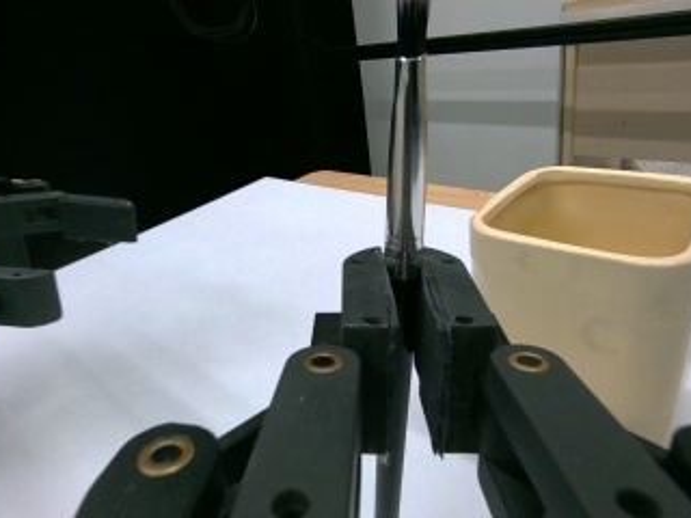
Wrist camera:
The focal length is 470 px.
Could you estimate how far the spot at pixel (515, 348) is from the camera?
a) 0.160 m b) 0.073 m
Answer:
b
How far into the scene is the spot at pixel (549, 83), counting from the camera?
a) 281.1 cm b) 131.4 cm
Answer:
b
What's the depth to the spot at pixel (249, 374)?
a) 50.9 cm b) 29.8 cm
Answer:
b
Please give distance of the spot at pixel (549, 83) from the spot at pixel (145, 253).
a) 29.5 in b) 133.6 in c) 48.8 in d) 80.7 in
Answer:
c
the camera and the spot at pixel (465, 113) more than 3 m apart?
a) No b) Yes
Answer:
a
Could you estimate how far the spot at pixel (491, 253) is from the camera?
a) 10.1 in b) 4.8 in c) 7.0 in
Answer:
c
